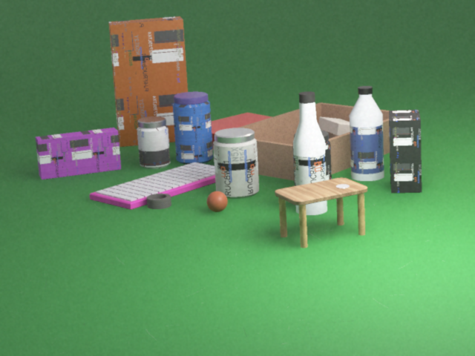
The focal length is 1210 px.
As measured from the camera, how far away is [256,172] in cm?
245.5

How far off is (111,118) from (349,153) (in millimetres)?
876

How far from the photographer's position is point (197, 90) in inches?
141.46

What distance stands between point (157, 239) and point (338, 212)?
0.336 m

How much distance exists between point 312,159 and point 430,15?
269.7cm

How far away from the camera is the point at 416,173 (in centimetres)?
240.7

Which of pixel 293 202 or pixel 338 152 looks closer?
pixel 293 202

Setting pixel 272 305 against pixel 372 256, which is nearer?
pixel 272 305

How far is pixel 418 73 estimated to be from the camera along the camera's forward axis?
3649 mm

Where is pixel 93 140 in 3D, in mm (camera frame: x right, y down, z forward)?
(-321, -83, 2694)

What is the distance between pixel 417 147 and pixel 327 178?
0.613 feet

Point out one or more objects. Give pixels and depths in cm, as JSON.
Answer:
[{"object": "jar", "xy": [236, 162], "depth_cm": 242.2}]

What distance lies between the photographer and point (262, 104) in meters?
3.332

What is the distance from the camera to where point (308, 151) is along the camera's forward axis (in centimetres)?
227.8

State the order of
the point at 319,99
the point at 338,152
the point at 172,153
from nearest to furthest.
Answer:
the point at 338,152 → the point at 172,153 → the point at 319,99

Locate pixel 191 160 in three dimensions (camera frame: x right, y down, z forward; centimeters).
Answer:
(-10.3, -3.9, 272.7)

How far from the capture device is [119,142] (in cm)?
293.8

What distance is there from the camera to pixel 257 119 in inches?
117.10
